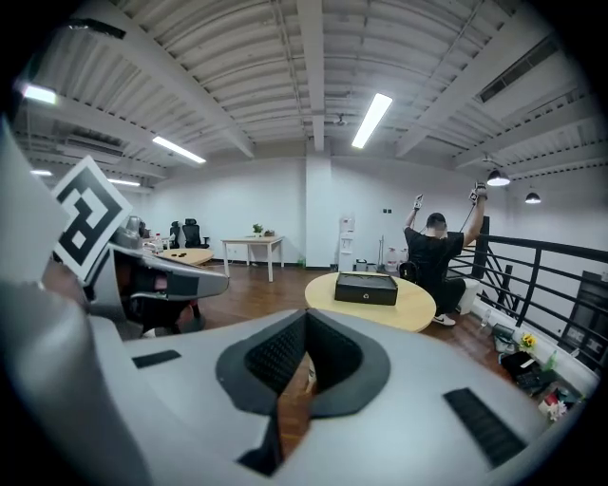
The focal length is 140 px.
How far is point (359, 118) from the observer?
230.1 centimetres

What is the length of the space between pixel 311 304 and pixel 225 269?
2876mm

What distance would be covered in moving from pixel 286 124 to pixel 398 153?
2.806 metres

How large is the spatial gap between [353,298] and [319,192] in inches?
122.02

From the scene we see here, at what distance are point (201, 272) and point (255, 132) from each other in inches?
154.59

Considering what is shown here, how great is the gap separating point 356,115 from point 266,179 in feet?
8.763

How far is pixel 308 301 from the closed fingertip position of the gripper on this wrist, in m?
0.539

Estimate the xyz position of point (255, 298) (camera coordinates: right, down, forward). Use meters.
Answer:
(-0.791, 0.914, 2.139)

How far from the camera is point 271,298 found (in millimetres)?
2177

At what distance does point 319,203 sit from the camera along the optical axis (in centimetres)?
336.2

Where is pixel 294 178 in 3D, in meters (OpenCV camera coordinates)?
(-0.251, -1.637, 3.569)

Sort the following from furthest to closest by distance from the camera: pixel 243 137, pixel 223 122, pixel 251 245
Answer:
pixel 251 245
pixel 243 137
pixel 223 122

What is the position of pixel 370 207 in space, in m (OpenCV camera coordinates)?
(1.669, -0.858, 3.373)

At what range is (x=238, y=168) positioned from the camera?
370.3 cm

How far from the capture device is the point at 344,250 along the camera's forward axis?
10.786 feet

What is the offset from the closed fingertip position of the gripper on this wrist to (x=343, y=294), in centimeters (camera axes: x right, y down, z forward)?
(17.6, 18.0, 48.7)

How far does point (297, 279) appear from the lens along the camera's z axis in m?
2.982

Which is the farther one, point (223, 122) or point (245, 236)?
point (245, 236)

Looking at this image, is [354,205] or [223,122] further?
[354,205]

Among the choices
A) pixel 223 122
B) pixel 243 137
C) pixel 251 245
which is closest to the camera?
pixel 223 122

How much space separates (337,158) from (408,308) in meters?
3.766

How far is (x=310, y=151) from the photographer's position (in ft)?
10.578

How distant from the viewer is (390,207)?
3.285 meters

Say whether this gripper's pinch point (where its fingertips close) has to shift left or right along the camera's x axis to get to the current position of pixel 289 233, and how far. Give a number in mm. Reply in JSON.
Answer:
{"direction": "left", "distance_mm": 396}

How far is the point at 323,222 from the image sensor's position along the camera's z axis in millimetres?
3419

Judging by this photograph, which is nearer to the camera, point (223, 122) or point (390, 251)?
point (223, 122)

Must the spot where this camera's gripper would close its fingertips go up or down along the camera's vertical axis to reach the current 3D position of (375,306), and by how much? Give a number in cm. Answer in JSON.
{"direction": "down", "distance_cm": 22.2}
